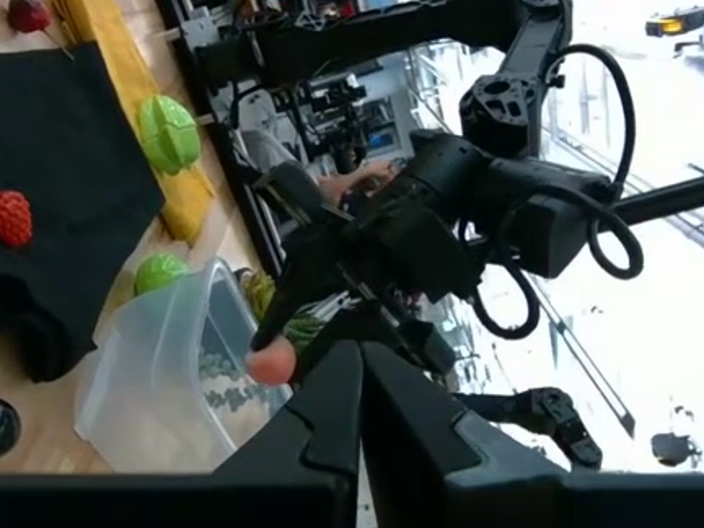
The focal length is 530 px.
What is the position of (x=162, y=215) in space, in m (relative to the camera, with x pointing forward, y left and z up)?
(0.482, 0.177, 0.045)

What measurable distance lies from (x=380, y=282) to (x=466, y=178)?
0.367 feet

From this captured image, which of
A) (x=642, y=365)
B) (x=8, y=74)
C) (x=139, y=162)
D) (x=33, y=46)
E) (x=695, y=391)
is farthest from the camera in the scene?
(x=642, y=365)

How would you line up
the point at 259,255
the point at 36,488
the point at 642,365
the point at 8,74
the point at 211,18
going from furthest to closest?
the point at 642,365 > the point at 259,255 > the point at 211,18 > the point at 8,74 > the point at 36,488

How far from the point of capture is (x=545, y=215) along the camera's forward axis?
37.2 centimetres

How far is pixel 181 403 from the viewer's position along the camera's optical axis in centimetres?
25.9

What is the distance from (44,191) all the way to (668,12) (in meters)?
3.15

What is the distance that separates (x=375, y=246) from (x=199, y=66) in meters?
0.46

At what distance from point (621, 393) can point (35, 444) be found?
374.4cm

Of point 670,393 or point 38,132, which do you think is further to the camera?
point 670,393

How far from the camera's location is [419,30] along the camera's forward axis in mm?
617

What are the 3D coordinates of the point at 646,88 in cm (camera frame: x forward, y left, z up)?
(301.9, -161.7, 96.5)

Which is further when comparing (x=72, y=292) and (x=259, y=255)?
(x=259, y=255)

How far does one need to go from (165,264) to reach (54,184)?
0.10 meters

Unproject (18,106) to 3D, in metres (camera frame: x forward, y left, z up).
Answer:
(0.299, 0.196, 0.093)

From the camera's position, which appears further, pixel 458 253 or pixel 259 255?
pixel 259 255

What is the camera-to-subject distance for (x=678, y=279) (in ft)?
9.60

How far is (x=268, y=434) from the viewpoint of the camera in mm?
66

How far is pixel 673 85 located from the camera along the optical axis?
112.16 inches

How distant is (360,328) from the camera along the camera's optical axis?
1.183 ft

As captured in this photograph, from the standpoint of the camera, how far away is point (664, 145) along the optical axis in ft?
9.84

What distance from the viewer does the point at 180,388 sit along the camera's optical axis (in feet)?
0.84

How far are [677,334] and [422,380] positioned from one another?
343.8 centimetres
